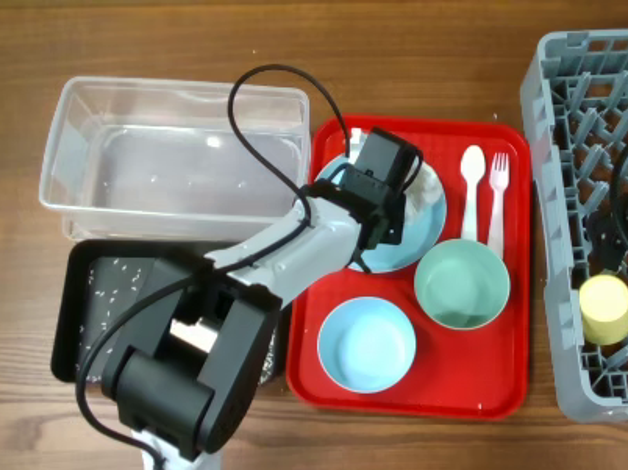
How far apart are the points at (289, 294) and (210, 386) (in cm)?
11.5
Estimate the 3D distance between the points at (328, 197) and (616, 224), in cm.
25.6
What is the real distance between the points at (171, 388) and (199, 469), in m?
0.112
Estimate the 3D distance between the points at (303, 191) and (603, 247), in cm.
27.3
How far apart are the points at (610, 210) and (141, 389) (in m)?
0.414
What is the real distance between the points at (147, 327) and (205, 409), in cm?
7.0
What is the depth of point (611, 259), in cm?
60.8
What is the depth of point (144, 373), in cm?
49.1
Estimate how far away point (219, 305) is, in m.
0.516
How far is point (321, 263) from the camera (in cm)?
61.3
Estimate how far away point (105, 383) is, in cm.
49.7
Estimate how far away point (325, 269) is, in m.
0.635
